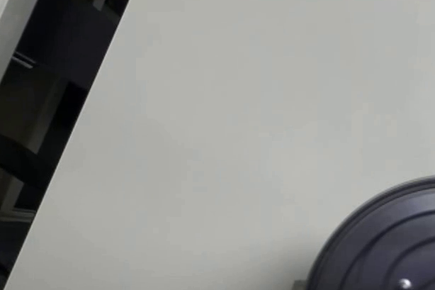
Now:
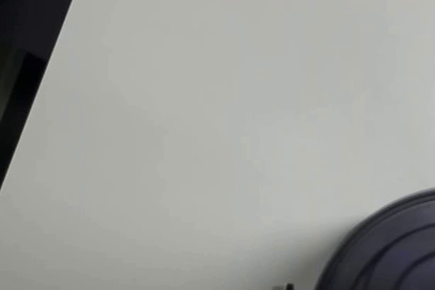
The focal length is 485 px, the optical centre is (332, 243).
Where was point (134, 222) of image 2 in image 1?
[160, 236]
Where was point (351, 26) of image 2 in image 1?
[366, 59]
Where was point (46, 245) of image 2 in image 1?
[79, 256]
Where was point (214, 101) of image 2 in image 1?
[237, 126]
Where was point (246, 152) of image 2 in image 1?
[265, 173]
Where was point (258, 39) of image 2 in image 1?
[279, 70]
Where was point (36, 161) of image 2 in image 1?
[74, 178]
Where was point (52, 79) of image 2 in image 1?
[93, 104]
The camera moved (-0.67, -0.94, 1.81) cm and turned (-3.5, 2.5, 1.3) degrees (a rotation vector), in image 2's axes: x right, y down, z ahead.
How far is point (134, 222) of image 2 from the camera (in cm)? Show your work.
Same point in image 1: (160, 236)
Lens distortion: small
With the camera's turn undone = (160, 236) rotated by (3.5, -2.5, -1.3) degrees = (135, 210)
Parallax in y = 210 - 222 = -12 px
Pixels from centre = 210 - 243 = -33 px
Depth = (focal length * move down - pixels from centre * move ahead) / parallax = (485 * (-0.94) - (-33) * 1.81) / (-12) = (-455.9 - (-59.73)) / (-12) = -396.17 / (-12) = 33.0 cm
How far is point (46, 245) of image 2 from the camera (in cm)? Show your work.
Same point in image 1: (79, 256)
Lens distortion: small
With the camera's turn undone = (79, 256) rotated by (3.5, -2.5, -1.3) degrees = (52, 232)
Parallax in y = 232 - 245 = -13 px
Pixels from centre = 232 - 243 = -11 px
Depth = (focal length * move down - pixels from centre * move ahead) / parallax = (485 * (-0.94) - (-11) * 1.81) / (-13) = (-455.9 - (-19.91)) / (-13) = -435.99 / (-13) = 33.5 cm
